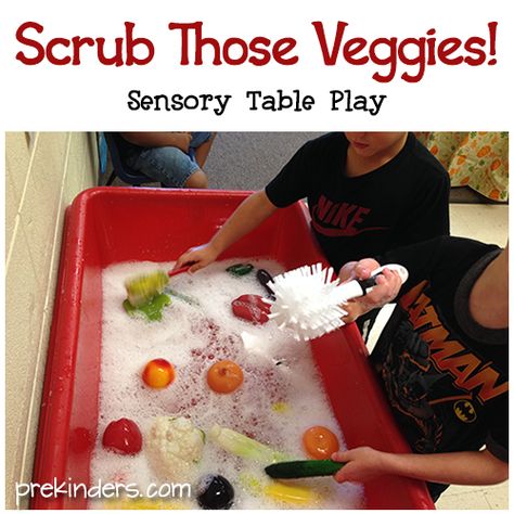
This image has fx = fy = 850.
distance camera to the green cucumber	4 feet.
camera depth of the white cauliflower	4 feet.
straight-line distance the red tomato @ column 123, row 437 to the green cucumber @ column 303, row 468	1 foot.
